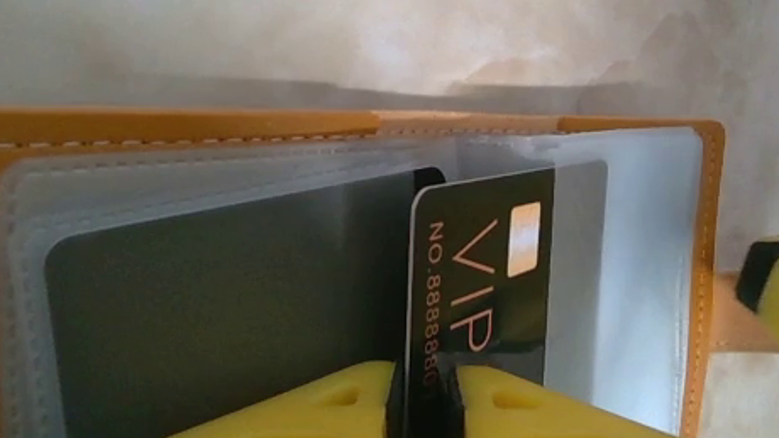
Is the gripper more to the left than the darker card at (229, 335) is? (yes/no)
No

